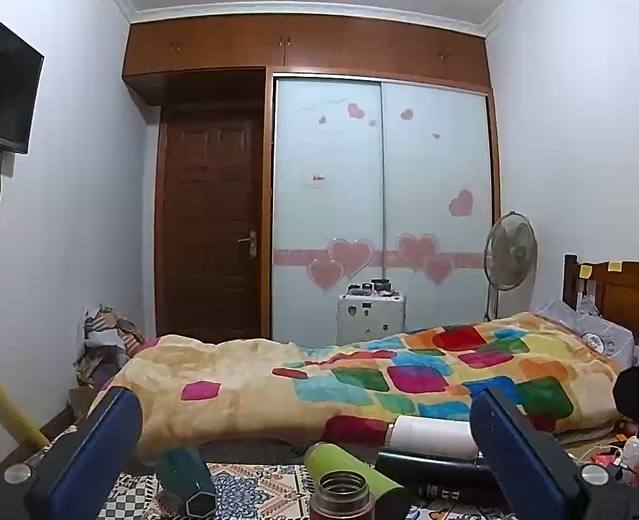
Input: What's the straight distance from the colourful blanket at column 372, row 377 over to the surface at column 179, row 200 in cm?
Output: The distance is about 245 cm.
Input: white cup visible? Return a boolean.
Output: True
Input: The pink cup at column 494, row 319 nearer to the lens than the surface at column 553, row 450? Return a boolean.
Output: I don't see a pink cup.
